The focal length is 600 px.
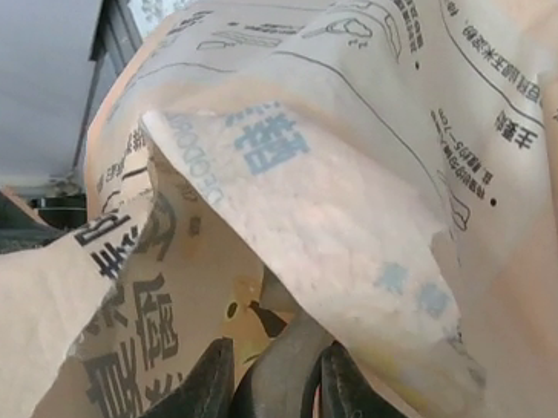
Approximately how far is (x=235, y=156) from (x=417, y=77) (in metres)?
0.07

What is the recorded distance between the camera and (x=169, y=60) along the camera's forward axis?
192 mm

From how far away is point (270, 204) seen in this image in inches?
4.20

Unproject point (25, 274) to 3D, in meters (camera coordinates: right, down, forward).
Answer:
(-0.051, 0.013, 0.119)

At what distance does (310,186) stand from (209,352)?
45 millimetres

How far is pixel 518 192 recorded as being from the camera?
15.9 cm

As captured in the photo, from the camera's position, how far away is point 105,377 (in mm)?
112

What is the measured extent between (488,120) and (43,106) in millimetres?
662

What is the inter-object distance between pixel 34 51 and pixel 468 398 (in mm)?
678

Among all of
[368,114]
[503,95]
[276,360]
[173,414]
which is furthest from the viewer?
[503,95]

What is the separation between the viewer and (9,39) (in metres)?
0.65

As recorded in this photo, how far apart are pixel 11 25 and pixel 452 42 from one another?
589 millimetres

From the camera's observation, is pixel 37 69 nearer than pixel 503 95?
No

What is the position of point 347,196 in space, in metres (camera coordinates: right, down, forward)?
(0.012, -0.002, 0.108)

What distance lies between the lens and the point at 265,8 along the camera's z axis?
20.7 centimetres

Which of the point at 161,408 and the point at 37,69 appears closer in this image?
the point at 161,408

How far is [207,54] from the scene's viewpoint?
0.609 feet

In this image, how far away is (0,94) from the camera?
696 millimetres

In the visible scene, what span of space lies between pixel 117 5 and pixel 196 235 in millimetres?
590

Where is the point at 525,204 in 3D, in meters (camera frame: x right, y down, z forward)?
(0.065, -0.001, 0.158)

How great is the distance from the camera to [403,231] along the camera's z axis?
0.343 ft

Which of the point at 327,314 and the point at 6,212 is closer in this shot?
the point at 327,314

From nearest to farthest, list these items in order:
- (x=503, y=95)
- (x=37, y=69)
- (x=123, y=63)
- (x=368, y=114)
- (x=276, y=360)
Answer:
(x=276, y=360), (x=368, y=114), (x=503, y=95), (x=123, y=63), (x=37, y=69)
